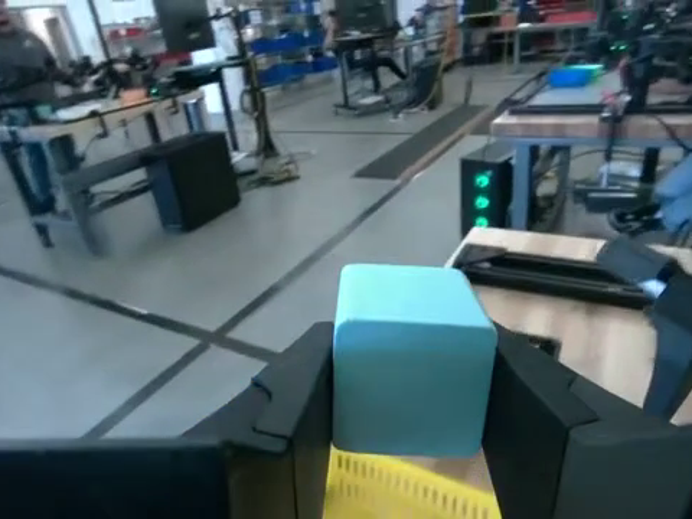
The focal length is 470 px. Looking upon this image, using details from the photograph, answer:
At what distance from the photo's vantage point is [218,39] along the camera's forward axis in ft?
14.790

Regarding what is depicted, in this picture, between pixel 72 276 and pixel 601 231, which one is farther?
pixel 72 276

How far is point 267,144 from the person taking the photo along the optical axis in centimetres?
468.6

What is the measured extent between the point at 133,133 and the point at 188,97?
548mm

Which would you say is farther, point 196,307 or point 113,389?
point 196,307

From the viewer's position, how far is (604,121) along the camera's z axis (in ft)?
4.326

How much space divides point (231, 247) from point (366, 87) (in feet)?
13.789

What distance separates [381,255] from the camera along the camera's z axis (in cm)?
267.8

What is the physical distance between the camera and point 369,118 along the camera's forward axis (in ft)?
18.824

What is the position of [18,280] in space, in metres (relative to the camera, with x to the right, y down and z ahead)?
(-2.095, 0.134, 3.005)

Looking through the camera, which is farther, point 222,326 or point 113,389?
point 222,326

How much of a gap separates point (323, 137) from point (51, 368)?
3.848 m

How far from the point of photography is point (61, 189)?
3.115 meters

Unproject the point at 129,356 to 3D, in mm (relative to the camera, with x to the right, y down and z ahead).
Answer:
(-971, 436, 2100)

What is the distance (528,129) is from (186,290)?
6.410ft

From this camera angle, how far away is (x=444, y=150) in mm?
4342

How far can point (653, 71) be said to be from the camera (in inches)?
49.49
